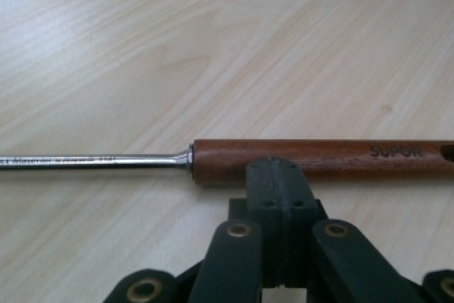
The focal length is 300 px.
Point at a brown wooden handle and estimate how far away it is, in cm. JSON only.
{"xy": [333, 160], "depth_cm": 10.2}
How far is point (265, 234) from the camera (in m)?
0.076
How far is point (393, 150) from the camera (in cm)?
12.0
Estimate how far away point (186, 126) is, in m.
0.132
